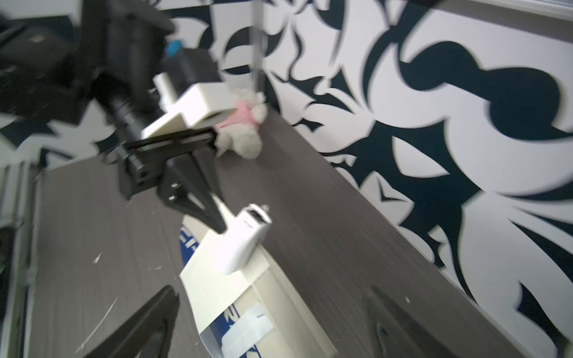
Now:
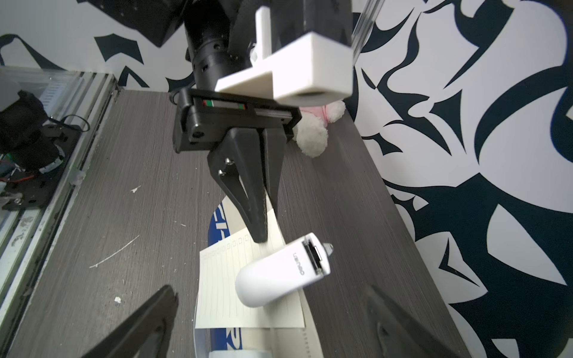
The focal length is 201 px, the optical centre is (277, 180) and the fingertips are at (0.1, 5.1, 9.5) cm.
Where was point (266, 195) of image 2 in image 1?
[214, 196]
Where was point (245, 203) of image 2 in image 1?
[202, 212]
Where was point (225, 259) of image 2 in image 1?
[202, 264]
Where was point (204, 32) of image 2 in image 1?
[113, 101]
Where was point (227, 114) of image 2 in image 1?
[160, 151]
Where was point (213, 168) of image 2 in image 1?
[165, 198]
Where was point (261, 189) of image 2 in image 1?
[209, 194]
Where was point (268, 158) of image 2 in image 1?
[204, 170]
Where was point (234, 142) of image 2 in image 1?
[173, 169]
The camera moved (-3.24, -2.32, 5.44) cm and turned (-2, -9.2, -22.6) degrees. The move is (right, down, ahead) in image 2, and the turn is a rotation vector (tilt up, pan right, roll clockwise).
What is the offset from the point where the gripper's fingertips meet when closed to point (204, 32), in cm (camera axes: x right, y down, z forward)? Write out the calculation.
Match in image 1: (113, 101)
Lens distortion: small, but non-square pixels can throw off triangulation
Depth by eye: about 17.6 cm
Right of the camera: about -6.4 cm
Down from the camera: about -12.0 cm
From the fingertips = (right, down, depth) - fingertips = (-6.4, -12.0, 17.6) - (0.1, 5.1, 9.5) = (-6.5, -17.1, 8.1) cm
Between the fingers? no
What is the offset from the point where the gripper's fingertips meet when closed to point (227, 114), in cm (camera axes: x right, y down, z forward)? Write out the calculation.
Match in image 1: (160, 151)
Lens distortion: small
Corrected for the turn = (160, 151) rotated by (2, 9.2, 22.6) degrees = (218, 112)
Shift in x = 218 - 227 = -9 px, too small to triangulate
Depth by eye: about 14.0 cm
Right of the camera: about -3.5 cm
Down from the camera: about -4.3 cm
From the fingertips = (right, down, depth) - fingertips = (-3.5, -4.3, 14.0) - (0.1, 5.1, 9.5) = (-3.6, -9.4, 4.5) cm
Between the fingers? no
